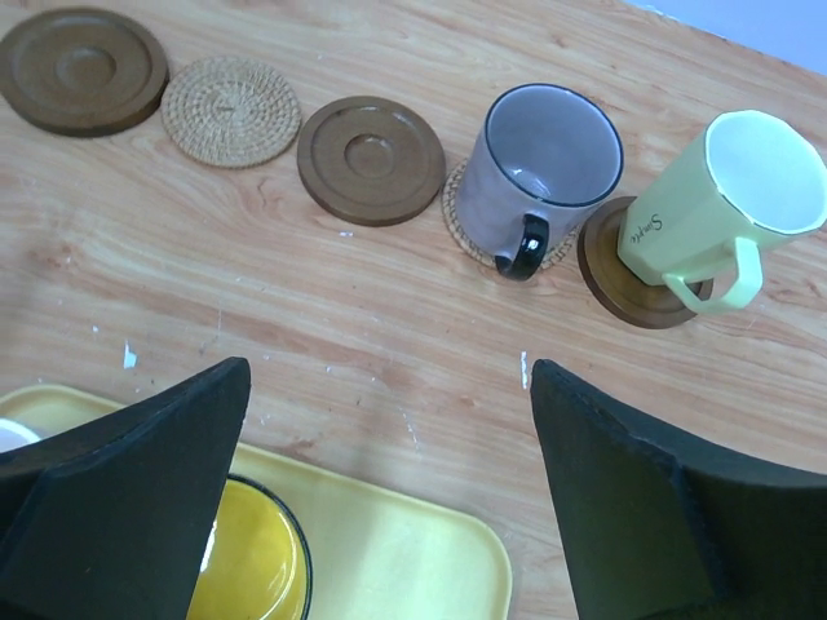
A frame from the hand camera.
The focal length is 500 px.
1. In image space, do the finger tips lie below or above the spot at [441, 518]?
The finger tips appear above the spot at [441, 518] in the image.
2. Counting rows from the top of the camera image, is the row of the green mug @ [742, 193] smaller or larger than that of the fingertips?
The row number is smaller for the green mug @ [742, 193].
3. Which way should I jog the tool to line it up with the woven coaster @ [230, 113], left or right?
Left, as far as I can tell.
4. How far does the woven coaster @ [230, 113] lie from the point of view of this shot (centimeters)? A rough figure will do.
Its depth is about 37 cm.
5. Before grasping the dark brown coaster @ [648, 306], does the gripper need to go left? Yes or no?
No.
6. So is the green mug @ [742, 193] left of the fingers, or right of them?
The green mug @ [742, 193]? right.
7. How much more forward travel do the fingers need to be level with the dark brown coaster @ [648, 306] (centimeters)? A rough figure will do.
Looks like 16 cm.
